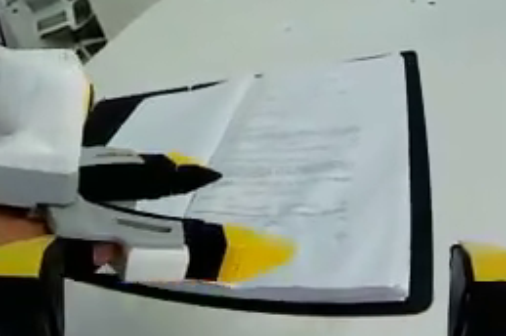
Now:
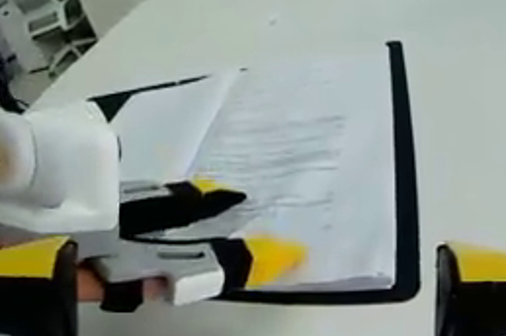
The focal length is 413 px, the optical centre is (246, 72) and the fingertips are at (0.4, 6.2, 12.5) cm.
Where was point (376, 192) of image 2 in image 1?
[390, 202]
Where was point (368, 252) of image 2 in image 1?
[382, 263]
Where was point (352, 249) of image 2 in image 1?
[367, 258]
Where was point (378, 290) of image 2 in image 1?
[392, 302]
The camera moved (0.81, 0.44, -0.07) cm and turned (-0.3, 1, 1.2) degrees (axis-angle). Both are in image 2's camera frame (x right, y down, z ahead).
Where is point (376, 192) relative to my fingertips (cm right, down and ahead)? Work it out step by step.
In image 1: (390, 202)
Lens distortion: too large to triangulate
Depth ≈ 27.4 cm
Right of the camera ≈ 9.1 cm
Down from the camera ≈ 8.5 cm
Offset = (right, down, depth) - fingertips = (9.1, 8.5, 27.4) - (0.4, 6.2, 12.5) = (8.7, 2.3, 14.9) cm
Between the fingers? no
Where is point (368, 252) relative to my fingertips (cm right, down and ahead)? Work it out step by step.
In image 1: (382, 263)
Lens distortion: too large to triangulate
Depth ≈ 23.1 cm
Right of the camera ≈ 7.5 cm
Down from the camera ≈ 11.2 cm
Offset = (right, down, depth) - fingertips = (7.5, 11.2, 23.1) - (0.4, 6.2, 12.5) = (7.1, 5.0, 10.6) cm
Between the fingers? no
